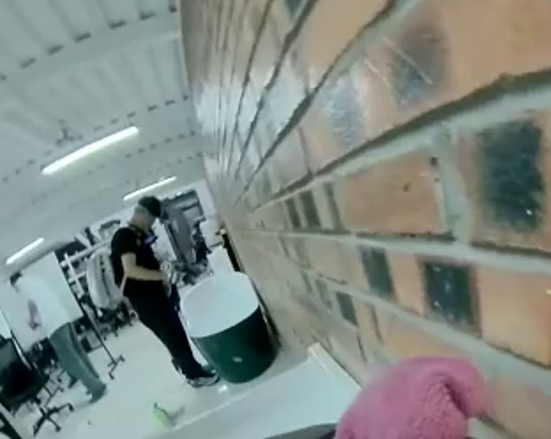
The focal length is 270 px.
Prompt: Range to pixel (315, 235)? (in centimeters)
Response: 33.1 cm.

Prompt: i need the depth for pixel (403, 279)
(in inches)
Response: 6.6 in.

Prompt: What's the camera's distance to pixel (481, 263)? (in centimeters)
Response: 9.7 cm.

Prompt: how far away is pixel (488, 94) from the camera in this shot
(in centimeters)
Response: 7.9 cm.

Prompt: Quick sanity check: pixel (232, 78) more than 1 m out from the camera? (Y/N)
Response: N.

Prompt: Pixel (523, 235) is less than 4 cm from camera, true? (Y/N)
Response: N.

